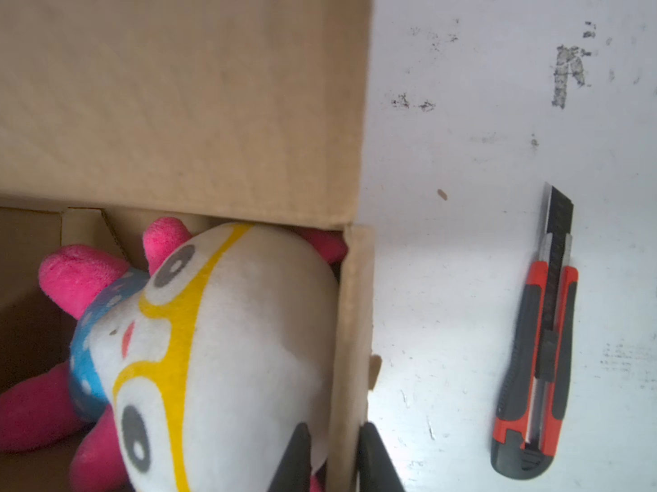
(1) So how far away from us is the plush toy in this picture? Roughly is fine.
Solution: I'd estimate 9 cm.
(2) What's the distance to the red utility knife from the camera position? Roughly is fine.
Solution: 21 cm, roughly.
